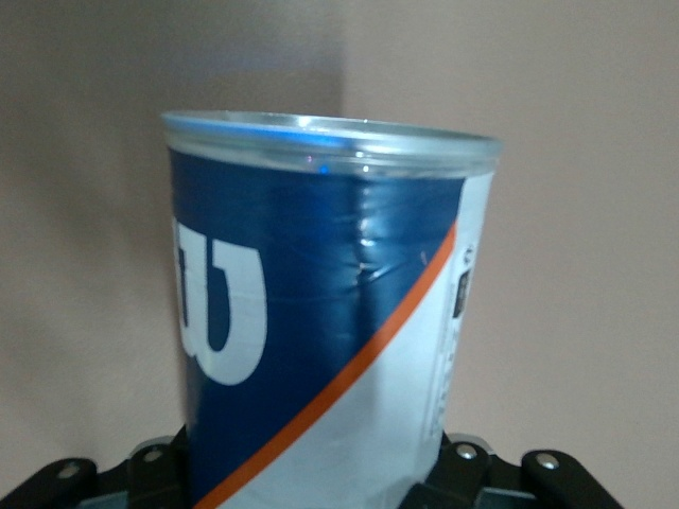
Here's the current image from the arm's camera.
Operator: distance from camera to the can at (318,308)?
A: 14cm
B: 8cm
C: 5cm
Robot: B: 8cm
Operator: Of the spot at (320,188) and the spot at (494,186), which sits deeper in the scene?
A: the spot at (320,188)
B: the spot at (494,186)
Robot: B: the spot at (494,186)
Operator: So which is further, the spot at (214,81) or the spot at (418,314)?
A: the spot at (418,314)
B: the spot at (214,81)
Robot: B: the spot at (214,81)
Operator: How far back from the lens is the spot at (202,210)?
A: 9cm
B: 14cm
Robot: A: 9cm
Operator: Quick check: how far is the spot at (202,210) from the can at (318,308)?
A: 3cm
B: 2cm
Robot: A: 3cm
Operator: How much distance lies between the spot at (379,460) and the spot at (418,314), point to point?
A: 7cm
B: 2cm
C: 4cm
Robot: C: 4cm
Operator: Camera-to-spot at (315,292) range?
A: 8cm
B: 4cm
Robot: A: 8cm
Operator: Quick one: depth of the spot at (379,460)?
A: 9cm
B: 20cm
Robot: A: 9cm
